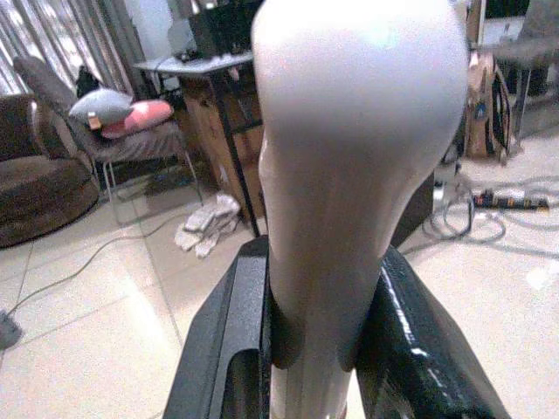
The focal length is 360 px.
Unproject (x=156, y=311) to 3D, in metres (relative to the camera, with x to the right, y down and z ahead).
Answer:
(-0.394, 0.310, 1.105)

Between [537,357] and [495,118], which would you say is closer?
[537,357]

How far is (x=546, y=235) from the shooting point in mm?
1072

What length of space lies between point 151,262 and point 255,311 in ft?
4.501

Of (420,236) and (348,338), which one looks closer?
(348,338)

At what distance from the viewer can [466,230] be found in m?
1.154

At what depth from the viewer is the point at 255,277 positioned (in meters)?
0.068

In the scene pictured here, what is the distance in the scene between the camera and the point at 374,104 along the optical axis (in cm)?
5.7

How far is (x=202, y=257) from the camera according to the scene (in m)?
1.302

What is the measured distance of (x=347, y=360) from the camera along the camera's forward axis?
0.075m

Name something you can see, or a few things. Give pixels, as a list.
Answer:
- broom handle (350, 219)

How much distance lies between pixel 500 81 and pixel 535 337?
103.5cm

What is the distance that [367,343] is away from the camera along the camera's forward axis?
0.231 feet

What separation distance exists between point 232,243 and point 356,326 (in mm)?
1296

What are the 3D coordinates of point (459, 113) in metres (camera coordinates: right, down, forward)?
(0.031, -0.017, 0.062)

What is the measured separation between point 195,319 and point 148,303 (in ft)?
3.896

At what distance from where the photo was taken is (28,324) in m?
1.162

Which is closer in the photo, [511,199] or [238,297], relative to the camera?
[238,297]
